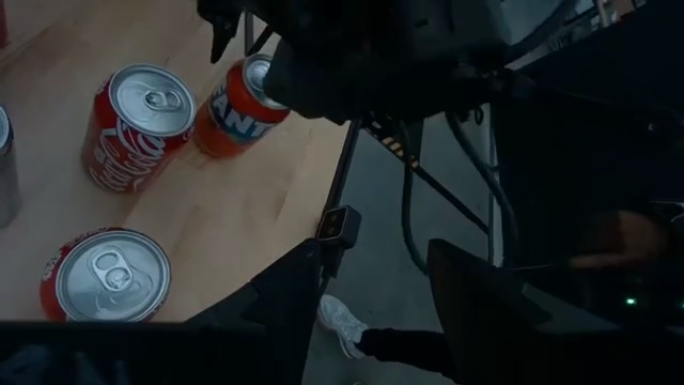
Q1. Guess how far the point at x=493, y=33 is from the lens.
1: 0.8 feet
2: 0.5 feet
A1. 2: 0.5 feet

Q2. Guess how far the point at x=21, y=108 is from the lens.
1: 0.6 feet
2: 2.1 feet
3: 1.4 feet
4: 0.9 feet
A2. 4: 0.9 feet

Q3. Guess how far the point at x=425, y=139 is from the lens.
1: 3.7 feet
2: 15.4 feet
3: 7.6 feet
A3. 3: 7.6 feet

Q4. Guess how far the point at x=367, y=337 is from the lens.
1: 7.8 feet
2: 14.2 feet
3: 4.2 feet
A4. 3: 4.2 feet

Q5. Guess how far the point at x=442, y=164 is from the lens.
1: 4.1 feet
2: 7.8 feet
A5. 2: 7.8 feet

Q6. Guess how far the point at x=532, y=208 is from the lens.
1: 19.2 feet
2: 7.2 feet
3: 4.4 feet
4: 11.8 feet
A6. 2: 7.2 feet

